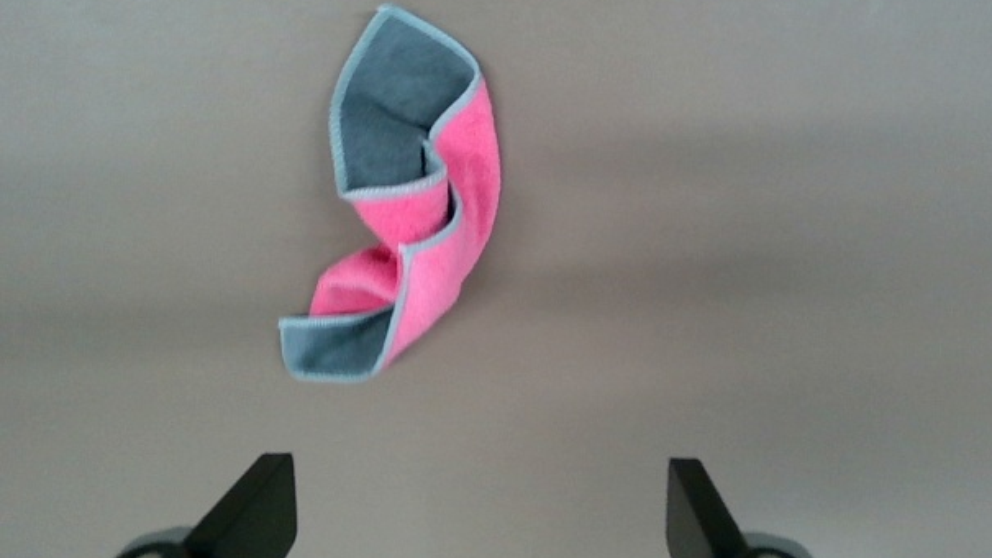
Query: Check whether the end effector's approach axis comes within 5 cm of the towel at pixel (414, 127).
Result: No
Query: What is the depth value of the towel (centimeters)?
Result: 36.7 cm
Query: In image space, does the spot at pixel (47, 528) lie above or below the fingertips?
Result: Below
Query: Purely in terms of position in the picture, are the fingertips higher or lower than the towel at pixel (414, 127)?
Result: Lower
